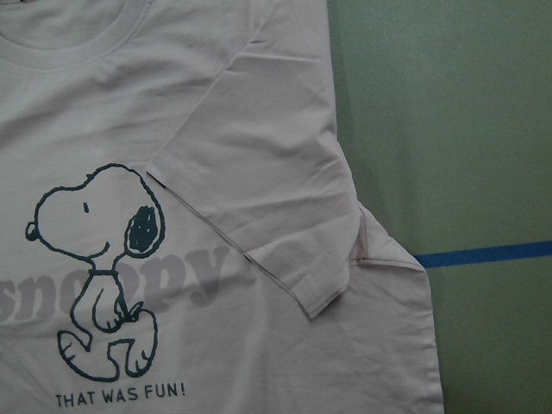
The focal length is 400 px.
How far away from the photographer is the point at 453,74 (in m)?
0.282

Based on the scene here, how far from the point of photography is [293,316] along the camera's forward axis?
29.2cm

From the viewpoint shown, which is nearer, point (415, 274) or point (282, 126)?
point (415, 274)

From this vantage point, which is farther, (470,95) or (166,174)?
(166,174)

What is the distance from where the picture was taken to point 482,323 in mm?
273

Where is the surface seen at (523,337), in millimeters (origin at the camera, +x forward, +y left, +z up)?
(268, -167, -89)

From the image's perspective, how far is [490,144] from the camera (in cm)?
27.6

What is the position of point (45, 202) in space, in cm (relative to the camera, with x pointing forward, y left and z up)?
(33.0, 19.2, 0.3)

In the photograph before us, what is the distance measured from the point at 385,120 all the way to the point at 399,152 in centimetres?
2.5

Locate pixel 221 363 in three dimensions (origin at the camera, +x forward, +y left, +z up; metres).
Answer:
(0.299, 0.042, -0.118)

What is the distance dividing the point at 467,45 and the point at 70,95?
12.22 inches

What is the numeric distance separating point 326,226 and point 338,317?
6.6 cm

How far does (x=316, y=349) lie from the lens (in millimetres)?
288

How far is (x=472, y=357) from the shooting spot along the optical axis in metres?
0.273

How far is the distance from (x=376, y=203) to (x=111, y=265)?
8.32 inches

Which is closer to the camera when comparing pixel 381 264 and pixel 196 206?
pixel 381 264

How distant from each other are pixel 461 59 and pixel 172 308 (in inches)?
11.04

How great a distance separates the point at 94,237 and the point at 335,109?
0.215 m

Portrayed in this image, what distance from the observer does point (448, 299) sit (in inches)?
10.91

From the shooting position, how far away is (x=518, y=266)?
0.887 feet

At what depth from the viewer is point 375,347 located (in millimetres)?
282
